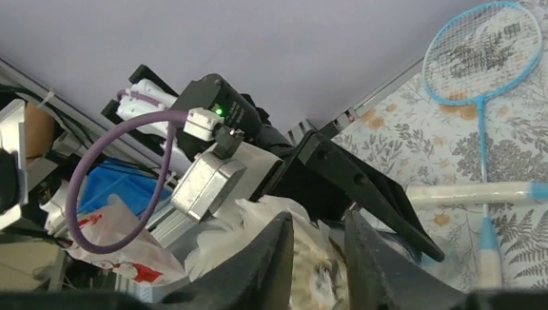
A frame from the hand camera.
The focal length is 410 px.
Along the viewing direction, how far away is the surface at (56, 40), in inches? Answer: 27.5 in
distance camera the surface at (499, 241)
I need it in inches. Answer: 18.8 in
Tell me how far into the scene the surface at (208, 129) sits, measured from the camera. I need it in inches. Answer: 10.5 in
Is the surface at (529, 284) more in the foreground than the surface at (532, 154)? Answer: Yes
